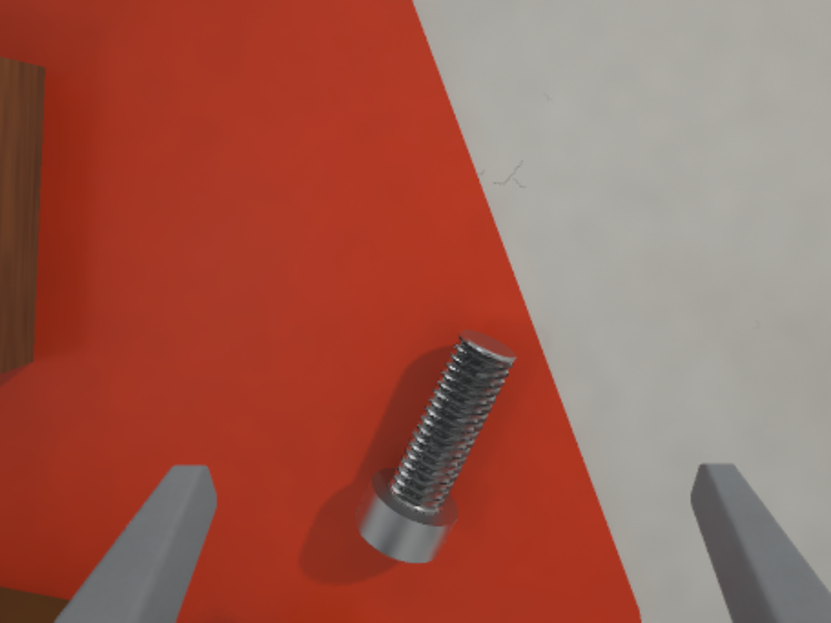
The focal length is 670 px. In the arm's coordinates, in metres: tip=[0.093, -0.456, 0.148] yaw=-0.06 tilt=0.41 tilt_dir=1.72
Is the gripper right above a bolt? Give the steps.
Bolt: at (434, 456)
Where the gripper would land: (488, 319)
Gap right in the image ~ -0.016 m
Gap up in the image ~ -0.039 m
Image right, in the arm's axes = (cos(yaw), sin(yaw)) = (cos(-0.06), sin(-0.06)) = (0.998, -0.060)
Image up, in the arm's axes = (-sin(yaw), cos(yaw)) = (0.060, 0.998)
Move = gap right * image right + gap up * image up = -0.016 * (0.998, -0.060) + (-0.039) * (0.060, 0.998) = (-0.018, -0.038) m
Target = tip + move = (0.093, -0.456) + (-0.018, -0.038) = (0.075, -0.494) m
Length of the move = sqrt((-0.018)**2 + (-0.038)**2) = 0.042 m
Lined up (within 0.02 m)? 0.042 >= 0.02, so no
